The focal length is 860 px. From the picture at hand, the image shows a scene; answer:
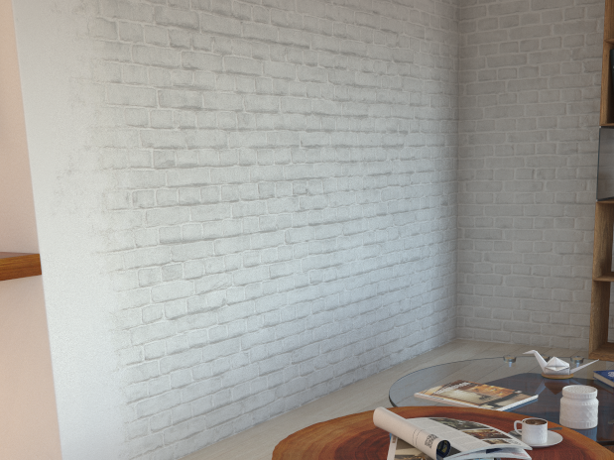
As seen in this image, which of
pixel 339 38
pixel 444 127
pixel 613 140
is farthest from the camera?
pixel 444 127

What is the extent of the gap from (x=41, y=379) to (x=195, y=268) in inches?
32.9

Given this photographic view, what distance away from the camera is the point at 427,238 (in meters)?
5.35

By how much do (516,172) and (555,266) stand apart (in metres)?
0.63

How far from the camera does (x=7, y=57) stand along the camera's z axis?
116 inches

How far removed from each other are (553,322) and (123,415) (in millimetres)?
3099

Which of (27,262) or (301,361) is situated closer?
(27,262)

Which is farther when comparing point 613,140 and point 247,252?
point 613,140

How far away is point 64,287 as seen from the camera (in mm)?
3046

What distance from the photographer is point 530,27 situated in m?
5.37

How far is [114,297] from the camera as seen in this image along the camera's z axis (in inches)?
127

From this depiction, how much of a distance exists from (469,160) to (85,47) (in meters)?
3.08

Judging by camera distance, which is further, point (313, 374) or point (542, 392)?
point (313, 374)

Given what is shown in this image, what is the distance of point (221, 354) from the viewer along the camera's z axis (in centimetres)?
375

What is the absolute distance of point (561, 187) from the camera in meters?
5.31

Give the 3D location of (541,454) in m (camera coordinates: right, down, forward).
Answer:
(0.60, 0.57, 2.14)

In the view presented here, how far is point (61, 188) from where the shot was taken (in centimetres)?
305

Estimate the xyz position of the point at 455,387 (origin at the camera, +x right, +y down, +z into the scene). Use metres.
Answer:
(0.51, 0.54, 2.92)

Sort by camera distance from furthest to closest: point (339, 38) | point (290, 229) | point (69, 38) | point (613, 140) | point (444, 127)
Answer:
1. point (444, 127)
2. point (613, 140)
3. point (339, 38)
4. point (290, 229)
5. point (69, 38)

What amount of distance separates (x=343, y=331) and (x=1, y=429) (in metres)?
1.94

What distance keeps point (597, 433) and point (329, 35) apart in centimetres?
262

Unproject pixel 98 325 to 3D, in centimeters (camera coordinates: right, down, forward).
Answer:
(-76, 35, 317)

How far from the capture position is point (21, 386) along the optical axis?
310 centimetres
